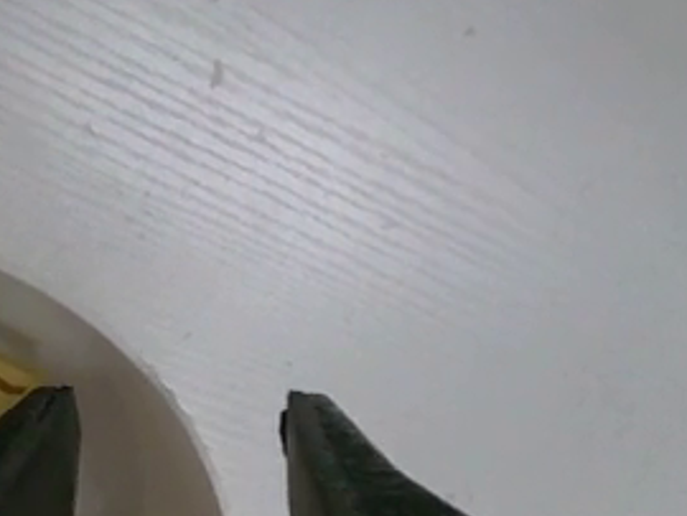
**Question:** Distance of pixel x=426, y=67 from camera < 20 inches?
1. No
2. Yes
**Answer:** 2

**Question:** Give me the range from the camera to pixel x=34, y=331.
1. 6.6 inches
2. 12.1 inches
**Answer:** 1

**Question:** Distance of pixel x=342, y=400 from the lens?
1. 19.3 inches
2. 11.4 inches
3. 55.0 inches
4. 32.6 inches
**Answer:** 2

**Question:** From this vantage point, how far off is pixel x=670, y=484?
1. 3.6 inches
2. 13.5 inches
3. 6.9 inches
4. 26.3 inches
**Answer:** 2

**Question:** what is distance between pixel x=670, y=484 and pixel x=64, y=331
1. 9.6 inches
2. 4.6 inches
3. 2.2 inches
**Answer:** 1

